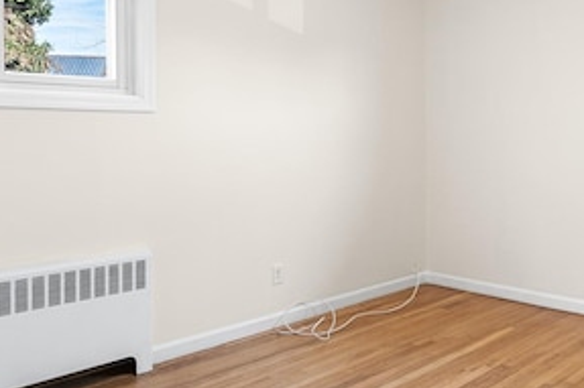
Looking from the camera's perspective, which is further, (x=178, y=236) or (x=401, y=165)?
(x=401, y=165)

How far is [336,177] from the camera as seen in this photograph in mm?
4354

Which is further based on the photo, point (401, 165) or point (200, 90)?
point (401, 165)

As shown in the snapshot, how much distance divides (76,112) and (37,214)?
0.51 metres

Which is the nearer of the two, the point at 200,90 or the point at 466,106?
the point at 200,90

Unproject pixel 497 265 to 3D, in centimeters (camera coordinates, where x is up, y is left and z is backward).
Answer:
(-54, -154, -446)

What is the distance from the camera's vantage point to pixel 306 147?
4166mm

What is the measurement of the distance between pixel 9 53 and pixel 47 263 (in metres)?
1.00

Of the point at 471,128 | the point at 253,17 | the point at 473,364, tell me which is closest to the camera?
the point at 473,364

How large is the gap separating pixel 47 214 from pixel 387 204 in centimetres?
234

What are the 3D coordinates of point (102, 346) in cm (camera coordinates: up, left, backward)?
(-73, 88, -333)

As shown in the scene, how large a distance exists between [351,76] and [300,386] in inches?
86.7

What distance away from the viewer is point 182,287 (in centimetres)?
367

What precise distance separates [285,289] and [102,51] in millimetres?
1783

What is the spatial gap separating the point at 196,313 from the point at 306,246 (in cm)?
85

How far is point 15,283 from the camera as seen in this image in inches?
121

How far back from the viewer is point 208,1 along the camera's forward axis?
3.64 m

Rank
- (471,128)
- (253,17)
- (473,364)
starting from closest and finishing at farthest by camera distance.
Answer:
(473,364) → (253,17) → (471,128)

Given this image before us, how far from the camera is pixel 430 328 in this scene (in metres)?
3.90

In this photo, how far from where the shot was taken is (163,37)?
3.51 metres

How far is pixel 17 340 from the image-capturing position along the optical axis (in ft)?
10.2

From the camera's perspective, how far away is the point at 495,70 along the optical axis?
4335 millimetres

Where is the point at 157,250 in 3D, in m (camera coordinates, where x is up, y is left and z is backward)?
(-0.30, 0.68, -3.58)
